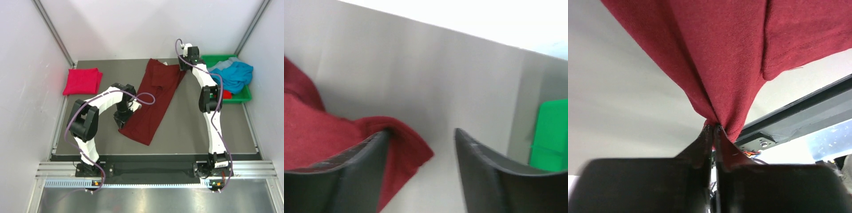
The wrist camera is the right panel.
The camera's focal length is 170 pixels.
Q1. Is the robot's tool lined up with the dark maroon cloth t-shirt at (723,53), allowing 1 inch of error?
A1. No

